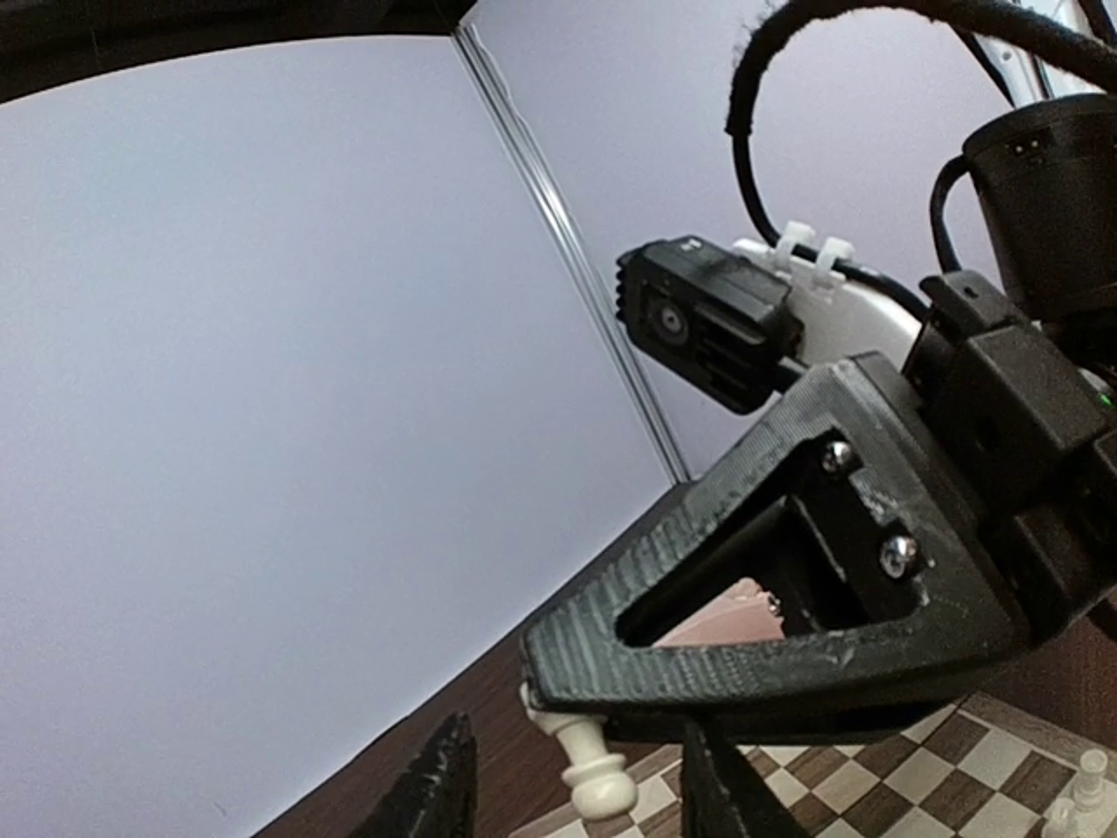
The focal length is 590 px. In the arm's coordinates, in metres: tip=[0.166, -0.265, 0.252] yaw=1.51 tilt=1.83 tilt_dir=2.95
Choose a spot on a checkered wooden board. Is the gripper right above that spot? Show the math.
Checkered wooden board: pixel (979, 772)
Spot straight below the gripper: (581, 741)
Error right in the picture: about 0.130 m
Error up in the picture: about 0.109 m, ignoring height (the point only appears below the landing spot because of the viewpoint)
Picture right, in the arm's axes = (cos(yaw), sin(yaw)) = (cos(1.51), sin(1.51)) = (0.061, 0.998)
Picture up, in the arm's axes = (-sin(yaw), cos(yaw)) = (-0.998, 0.061)
Move = error right * picture right + error up * picture up = 0.130 * (0.061, 0.998) + 0.109 * (-0.998, 0.061) = (-0.101, 0.136) m
Target = tip + move = (0.166, -0.265) + (-0.101, 0.136) = (0.065, -0.129) m
Length of the move = sqrt((-0.101)^2 + 0.136^2) = 0.169 m
Lined up (within 0.02 m)? 0.169 >= 0.02, so no
